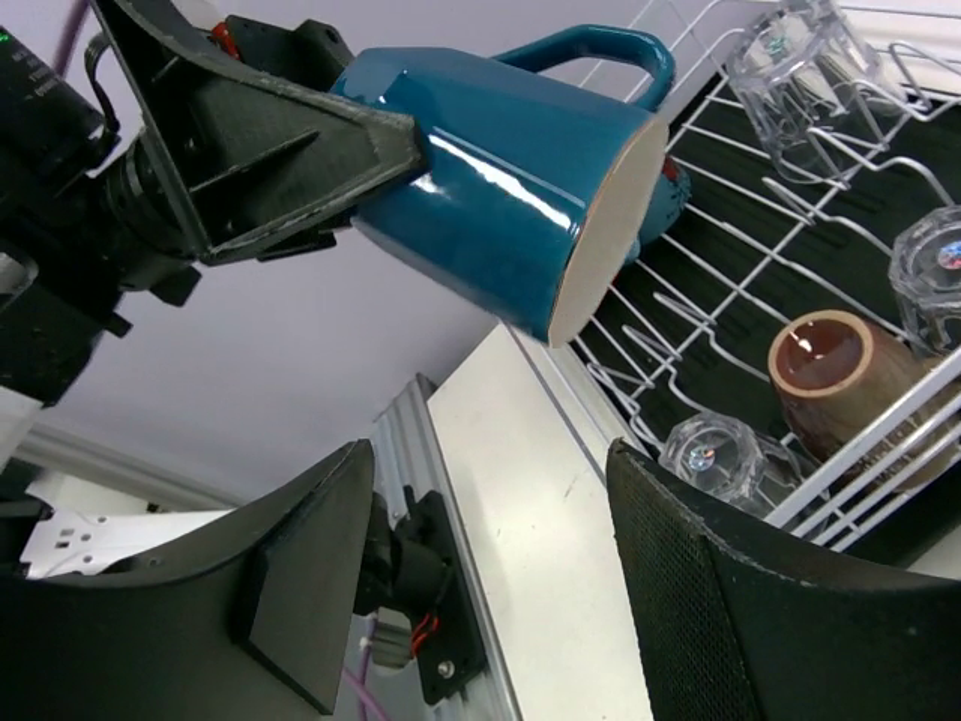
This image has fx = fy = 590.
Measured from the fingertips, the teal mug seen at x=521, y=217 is 6.6 centimetres away.
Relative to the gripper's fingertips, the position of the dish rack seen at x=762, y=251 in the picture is higher.
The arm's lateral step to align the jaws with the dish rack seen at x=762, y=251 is 19.1 centimetres to the right.
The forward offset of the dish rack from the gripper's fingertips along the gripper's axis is 24.7 centimetres.
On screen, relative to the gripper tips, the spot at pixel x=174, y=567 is lower.
